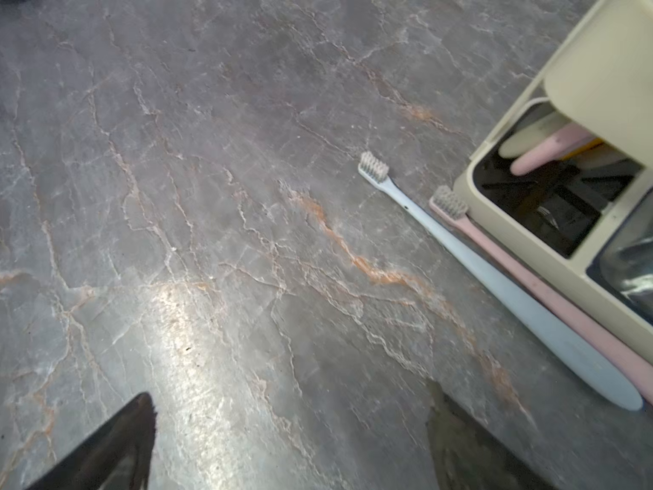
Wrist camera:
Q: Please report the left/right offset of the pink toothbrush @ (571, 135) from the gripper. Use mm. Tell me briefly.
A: It comes to 127 mm to the right.
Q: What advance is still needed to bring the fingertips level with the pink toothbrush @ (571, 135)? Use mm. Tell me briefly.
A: Still 75 mm.
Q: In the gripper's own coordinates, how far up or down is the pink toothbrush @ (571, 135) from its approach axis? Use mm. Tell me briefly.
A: Moving 73 mm up aligns it.
